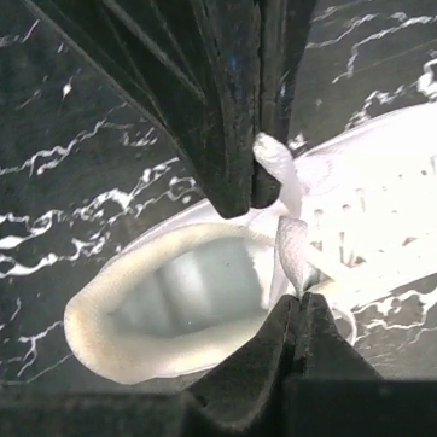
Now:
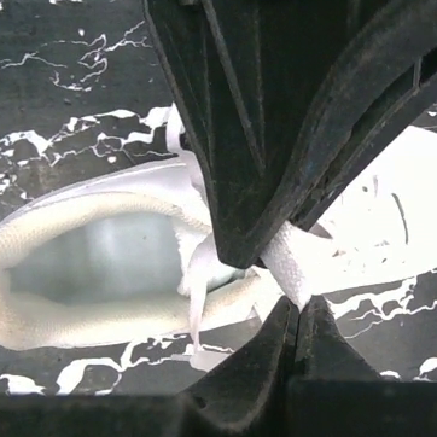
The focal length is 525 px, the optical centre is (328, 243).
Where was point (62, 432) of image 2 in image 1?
on the gripper
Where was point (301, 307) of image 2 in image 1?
moved
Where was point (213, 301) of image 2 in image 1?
hidden
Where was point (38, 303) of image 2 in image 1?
[141, 340]
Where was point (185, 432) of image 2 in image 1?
on the gripper
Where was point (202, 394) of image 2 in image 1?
on the gripper
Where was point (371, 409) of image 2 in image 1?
on the gripper
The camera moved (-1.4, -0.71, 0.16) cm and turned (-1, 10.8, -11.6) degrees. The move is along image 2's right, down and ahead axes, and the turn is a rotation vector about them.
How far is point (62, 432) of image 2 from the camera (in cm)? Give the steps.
In image 1: it moves with the camera, so can't triangulate
Depth ≈ 3.1 cm
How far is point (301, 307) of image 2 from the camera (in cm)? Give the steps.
In image 1: it moved, so can't triangulate
Depth ≈ 13.0 cm
